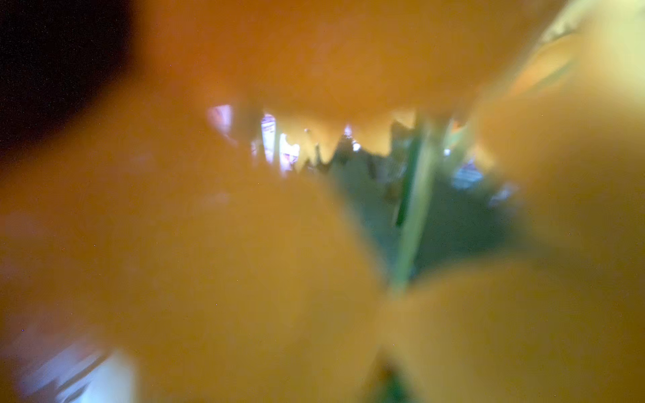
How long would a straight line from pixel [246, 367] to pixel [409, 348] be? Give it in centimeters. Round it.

about 5 centimetres

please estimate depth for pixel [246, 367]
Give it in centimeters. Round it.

about 7 centimetres

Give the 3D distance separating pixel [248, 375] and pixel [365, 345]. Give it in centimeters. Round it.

about 4 centimetres

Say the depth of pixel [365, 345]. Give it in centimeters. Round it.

about 8 centimetres

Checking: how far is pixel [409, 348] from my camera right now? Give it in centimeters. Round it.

about 7 centimetres

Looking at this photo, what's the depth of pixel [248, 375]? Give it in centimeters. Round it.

about 7 centimetres

